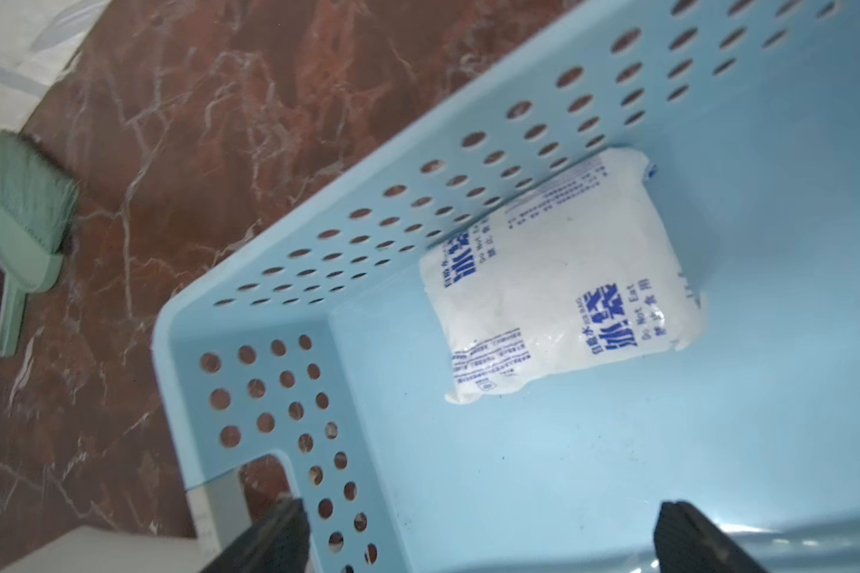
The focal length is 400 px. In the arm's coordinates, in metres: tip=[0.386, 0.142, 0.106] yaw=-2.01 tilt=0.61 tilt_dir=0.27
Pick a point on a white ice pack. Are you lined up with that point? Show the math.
White ice pack: pixel (559, 288)
Spot straight below the gripper: (568, 408)
Error right in the picture ≈ 0.003 m
Error up in the picture ≈ 0.051 m
Picture right, in the arm's axes = (cos(yaw), sin(yaw)) = (cos(-2.01), sin(-2.01)) = (-0.425, -0.905)
Picture up, in the arm's axes = (-sin(yaw), cos(yaw)) = (0.905, -0.425)
Move = error right · picture right + error up · picture up = 0.003 · (-0.425, -0.905) + 0.051 · (0.905, -0.425) = (0.045, -0.024) m
New position = tip + move = (0.386, 0.142) + (0.045, -0.024) = (0.431, 0.118) m
Length of the move = √(0.045² + (-0.024)²) = 0.051 m
Lined up (within 0.02 m)? 0.051 ≥ 0.02, so no
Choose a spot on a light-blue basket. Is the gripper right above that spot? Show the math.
Light-blue basket: pixel (829, 80)
Spot straight below the gripper: (568, 408)
Error right in the picture ≈ 0.090 m
Error up in the picture ≈ 0.119 m
Picture right, in the arm's axes = (cos(yaw), sin(yaw)) = (cos(-2.01), sin(-2.01)) = (-0.425, -0.905)
Picture up, in the arm's axes = (-sin(yaw), cos(yaw)) = (0.905, -0.425)
Move = error right · picture right + error up · picture up = 0.090 · (-0.425, -0.905) + 0.119 · (0.905, -0.425) = (0.069, -0.132) m
New position = tip + move = (0.386, 0.142) + (0.069, -0.132) = (0.455, 0.010) m
Length of the move = √(0.069² + (-0.132)²) = 0.149 m
Lined up (within 0.02 m)? 0.149 ≥ 0.02, so no
